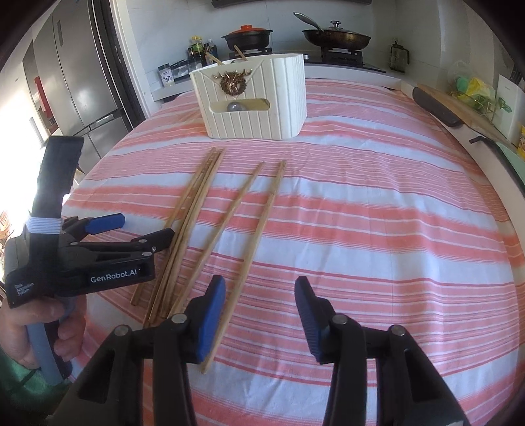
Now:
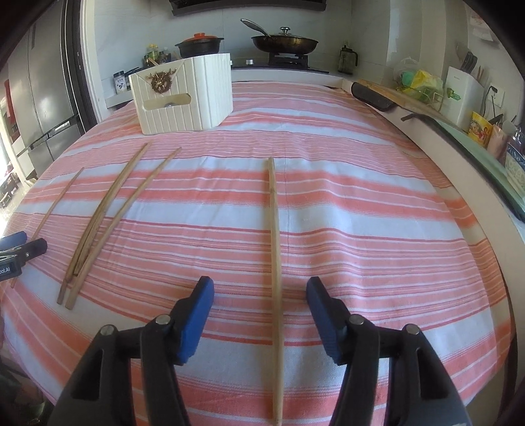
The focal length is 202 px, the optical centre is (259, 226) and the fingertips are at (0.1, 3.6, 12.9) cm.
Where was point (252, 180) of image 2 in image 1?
[354, 215]
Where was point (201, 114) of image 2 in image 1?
[281, 123]
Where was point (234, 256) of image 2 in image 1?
[349, 307]
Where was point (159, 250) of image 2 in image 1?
[269, 297]
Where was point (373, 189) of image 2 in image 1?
[453, 229]
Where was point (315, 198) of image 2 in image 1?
[413, 243]
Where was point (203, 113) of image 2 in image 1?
[283, 122]
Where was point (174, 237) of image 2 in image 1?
[284, 282]
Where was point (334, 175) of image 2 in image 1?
[424, 214]
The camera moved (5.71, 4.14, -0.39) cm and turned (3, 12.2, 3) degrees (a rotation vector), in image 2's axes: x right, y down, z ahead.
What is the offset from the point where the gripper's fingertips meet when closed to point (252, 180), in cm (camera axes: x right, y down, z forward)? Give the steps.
In image 1: (354, 215)
Lens distortion: too large to triangulate
Estimated depth ≈ 19.7 cm
Right of the camera = (x − centre x) × depth / focal length = (252 − 259) × 19.7 / 202 = -0.7 cm
Down from the camera = (y − centre y) × depth / focal length = (180 − 226) × 19.7 / 202 = -4.5 cm
Offset = (right, down, depth) − fingertips = (-0.7, -4.5, 19.7) − (0.1, 3.6, 12.9) = (-0.8, -8.1, 6.8) cm
Is that point where the fingertips would close? no
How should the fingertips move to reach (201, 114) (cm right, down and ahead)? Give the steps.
In image 1: (281, 123)
Lens distortion: too large to triangulate
Estimated depth ≈ 26.8 cm
Right of the camera ≈ -8.8 cm
Down from the camera ≈ -17.3 cm
Offset = (right, down, depth) − fingertips = (-8.8, -17.3, 26.8) − (0.1, 3.6, 12.9) = (-8.9, -20.9, 13.9) cm
Is that point where the fingertips would close? no
